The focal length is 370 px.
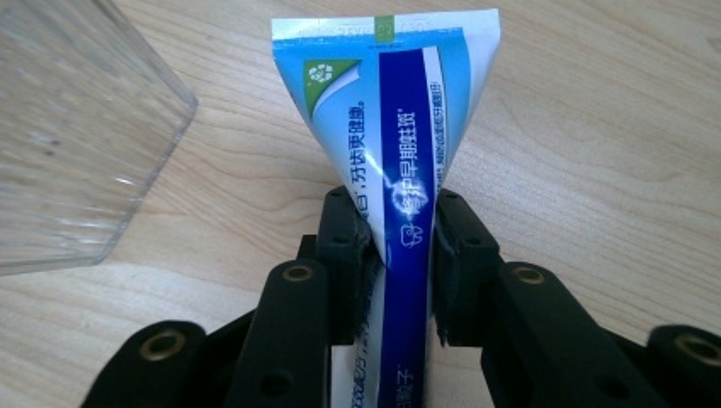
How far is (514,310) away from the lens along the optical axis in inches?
2.55

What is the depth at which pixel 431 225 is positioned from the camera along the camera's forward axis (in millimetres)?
87

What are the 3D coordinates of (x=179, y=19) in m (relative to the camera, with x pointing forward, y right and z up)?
(0.158, -0.077, 0.080)

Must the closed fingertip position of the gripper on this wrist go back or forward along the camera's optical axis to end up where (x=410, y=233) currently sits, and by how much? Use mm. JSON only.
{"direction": "back", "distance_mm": 25}

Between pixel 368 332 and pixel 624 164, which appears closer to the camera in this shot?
pixel 368 332

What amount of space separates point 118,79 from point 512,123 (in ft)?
0.457

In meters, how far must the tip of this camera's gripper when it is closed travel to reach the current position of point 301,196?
0.048

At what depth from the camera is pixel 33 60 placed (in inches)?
3.23

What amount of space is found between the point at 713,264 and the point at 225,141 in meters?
0.197

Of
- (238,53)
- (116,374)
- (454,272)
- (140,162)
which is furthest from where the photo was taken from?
(238,53)

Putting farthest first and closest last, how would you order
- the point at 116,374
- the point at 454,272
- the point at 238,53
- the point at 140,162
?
the point at 238,53 → the point at 140,162 → the point at 454,272 → the point at 116,374

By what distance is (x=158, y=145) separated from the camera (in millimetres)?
140

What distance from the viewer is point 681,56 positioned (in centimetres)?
15.3

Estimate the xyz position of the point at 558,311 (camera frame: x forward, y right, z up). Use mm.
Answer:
(63, 34, -18)

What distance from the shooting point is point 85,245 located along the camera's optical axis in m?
0.130

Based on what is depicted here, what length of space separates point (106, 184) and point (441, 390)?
0.454ft

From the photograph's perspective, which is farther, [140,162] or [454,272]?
[140,162]

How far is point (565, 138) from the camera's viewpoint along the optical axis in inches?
5.85

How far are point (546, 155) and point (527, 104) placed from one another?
0.022 m

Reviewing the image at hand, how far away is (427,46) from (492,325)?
0.062 metres

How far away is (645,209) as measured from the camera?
14.4 cm

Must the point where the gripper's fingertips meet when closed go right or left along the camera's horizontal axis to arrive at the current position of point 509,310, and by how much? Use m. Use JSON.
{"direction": "right", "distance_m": 0.018}

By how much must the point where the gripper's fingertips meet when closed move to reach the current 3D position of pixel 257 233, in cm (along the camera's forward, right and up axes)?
(3.2, -4.9, -0.3)

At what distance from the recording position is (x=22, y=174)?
93 millimetres

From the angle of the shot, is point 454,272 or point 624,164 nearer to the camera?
point 454,272

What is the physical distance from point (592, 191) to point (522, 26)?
0.075 metres

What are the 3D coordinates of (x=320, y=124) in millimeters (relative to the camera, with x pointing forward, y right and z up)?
(88, -9, 19)
